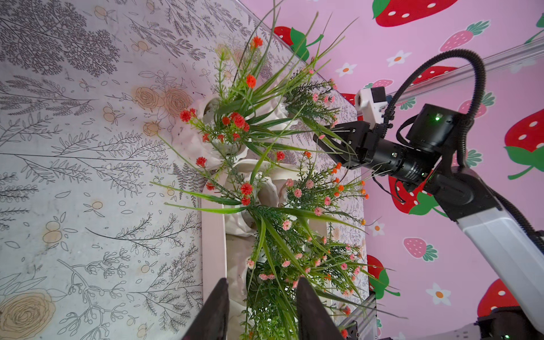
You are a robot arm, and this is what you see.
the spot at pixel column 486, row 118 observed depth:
585 mm.
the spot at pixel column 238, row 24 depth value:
383 mm.
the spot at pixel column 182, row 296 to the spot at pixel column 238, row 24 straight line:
462 mm.
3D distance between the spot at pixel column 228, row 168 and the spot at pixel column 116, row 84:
173 mm.
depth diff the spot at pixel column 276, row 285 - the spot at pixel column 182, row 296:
-42 mm.
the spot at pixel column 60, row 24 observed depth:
205 mm.
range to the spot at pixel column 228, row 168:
211 mm.
